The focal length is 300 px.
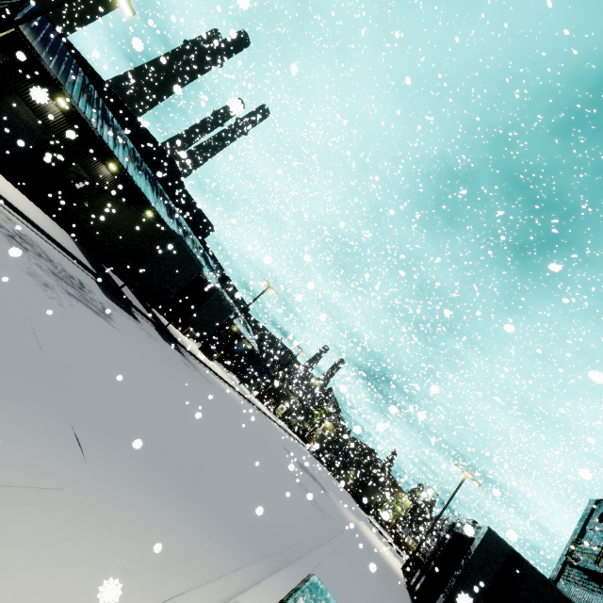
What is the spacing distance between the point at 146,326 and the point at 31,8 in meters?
19.4

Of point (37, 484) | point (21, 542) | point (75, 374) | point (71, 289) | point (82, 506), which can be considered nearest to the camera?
point (21, 542)

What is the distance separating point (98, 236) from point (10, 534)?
18.3 metres

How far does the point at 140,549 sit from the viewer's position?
12.2 feet

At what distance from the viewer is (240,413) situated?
21344 mm

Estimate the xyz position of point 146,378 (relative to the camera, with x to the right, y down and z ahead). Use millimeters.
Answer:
(-4884, 2420, 9500)

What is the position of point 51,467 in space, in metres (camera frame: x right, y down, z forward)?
(-2.97, 1.97, 3.58)

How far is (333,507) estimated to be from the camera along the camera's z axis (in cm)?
2250

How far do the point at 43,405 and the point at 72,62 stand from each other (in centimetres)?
2585

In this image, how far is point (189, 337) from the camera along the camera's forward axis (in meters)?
32.9

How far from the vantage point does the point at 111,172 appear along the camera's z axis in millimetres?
25531

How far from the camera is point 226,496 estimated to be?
7348 millimetres

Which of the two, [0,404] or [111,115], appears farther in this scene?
[111,115]

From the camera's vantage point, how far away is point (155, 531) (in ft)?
13.9

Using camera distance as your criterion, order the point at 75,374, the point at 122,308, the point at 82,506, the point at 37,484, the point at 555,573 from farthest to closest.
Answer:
the point at 555,573
the point at 122,308
the point at 75,374
the point at 82,506
the point at 37,484

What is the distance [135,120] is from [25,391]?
27.9 m

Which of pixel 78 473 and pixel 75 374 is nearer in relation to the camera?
pixel 78 473

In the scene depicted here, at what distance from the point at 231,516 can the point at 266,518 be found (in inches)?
89.6

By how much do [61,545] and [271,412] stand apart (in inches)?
1928

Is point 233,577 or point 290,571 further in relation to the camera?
point 290,571

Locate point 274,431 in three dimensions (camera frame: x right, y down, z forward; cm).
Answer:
(-289, 1395, 3247)

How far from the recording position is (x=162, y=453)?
6.30 metres

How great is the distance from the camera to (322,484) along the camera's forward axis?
97.1 feet
